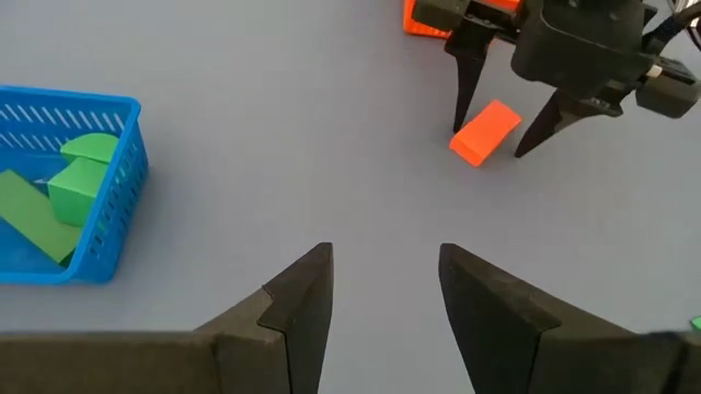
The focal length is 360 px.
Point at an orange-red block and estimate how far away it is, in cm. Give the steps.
Pixel: (475, 141)
Edges: (472, 119), (497, 145)
Apparent size = √((497 - 472)² + (145 - 119)²) = 36 px
Actual size ≈ 2.9 cm
Depth = focal length · actual size / apparent size = 360 · 2.9 / 36 = 29.0 cm
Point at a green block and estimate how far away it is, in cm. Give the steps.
Pixel: (73, 185)
Edges: (60, 220), (84, 159)
Apparent size = √((84 - 60)² + (220 - 159)²) = 66 px
Actual size ≈ 3.9 cm
Depth = focal length · actual size / apparent size = 360 · 3.9 / 66 = 21.3 cm
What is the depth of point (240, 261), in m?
0.23
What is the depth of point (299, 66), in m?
0.32
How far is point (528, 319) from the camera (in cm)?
6.1
